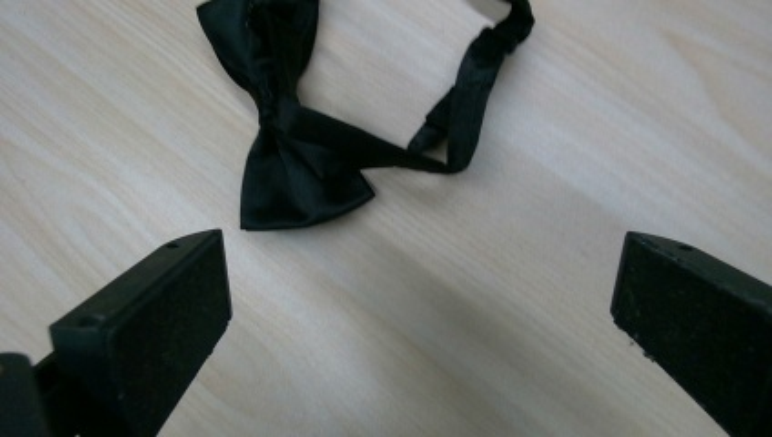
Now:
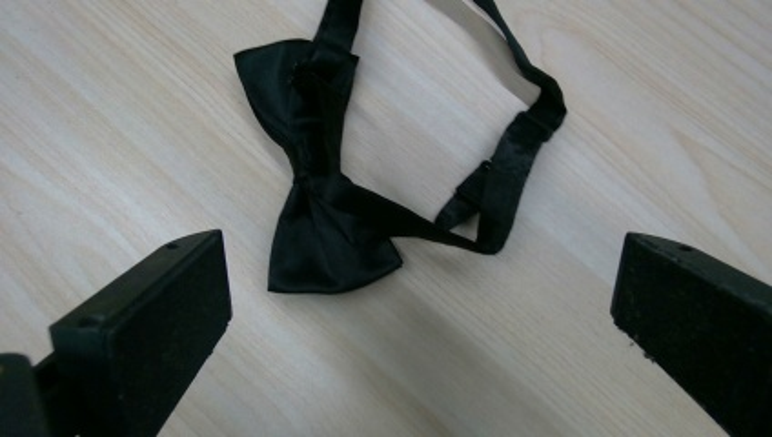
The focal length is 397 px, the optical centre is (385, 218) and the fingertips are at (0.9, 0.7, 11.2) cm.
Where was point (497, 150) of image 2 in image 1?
[460, 68]
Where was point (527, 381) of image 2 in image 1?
[512, 307]
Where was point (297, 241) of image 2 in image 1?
[267, 179]
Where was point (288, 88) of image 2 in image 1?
[247, 31]
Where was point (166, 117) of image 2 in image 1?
[144, 79]
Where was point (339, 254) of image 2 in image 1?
[308, 189]
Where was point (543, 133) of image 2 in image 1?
[507, 44]
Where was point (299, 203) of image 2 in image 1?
[266, 142]
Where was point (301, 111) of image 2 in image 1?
[259, 52]
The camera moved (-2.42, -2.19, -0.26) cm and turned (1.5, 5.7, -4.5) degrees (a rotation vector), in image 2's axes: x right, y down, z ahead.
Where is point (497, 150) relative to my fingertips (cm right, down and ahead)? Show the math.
Same point in image 1: (460, 68)
Lens distortion: small
Without the rotation = (460, 68) rotated by (-1.5, -5.7, 4.5) degrees = (430, 87)
Disparity in x = 430 - 497 = -67 px
Pixels from centre = 430 - 385 = 45 px
Depth = (focal length × move right - pixels from centre × move ahead) / disparity = (397 × (-2.42) - 45 × (-0.26)) / (-67) = (-960.74 - (-11.7)) / (-67) = -949.04 / (-67) = 14.2 cm
Right of the camera = (x - centre x) × depth / focal length = (497 - 385) × 14.2 / 397 = 4.0 cm
Down from the camera = (y - centre y) × depth / focal length = (150 - 218) × 14.2 / 397 = -2.4 cm
Offset = (right, down, depth) - fingertips = (4.0, -2.4, 14.2) - (0.9, 0.7, 11.2) = (3.1, -3.1, 3.0) cm
Between the fingers? no
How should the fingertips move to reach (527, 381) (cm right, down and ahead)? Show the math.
Same point in image 1: (512, 307)
Lens distortion: small
Without the rotation = (512, 307) rotated by (-1.5, -5.7, 4.5) degrees = (463, 324)
Disparity in x = 463 - 527 = -64 px
Pixels from centre = 463 - 385 = 78 px
Depth = (focal length × move right - pixels from centre × move ahead) / disparity = (397 × (-2.42) - 78 × (-0.26)) / (-64) = (-960.74 - (-20.28)) / (-64) = -940.46 / (-64) = 14.7 cm
Right of the camera = (x - centre x) × depth / focal length = (527 - 385) × 14.7 / 397 = 5.3 cm
Down from the camera = (y - centre y) × depth / focal length = (381 - 218) × 14.7 / 397 = 6.0 cm
Offset = (right, down, depth) - fingertips = (5.3, 6.0, 14.7) - (0.9, 0.7, 11.2) = (4.4, 5.3, 3.5) cm
Between the fingers? no
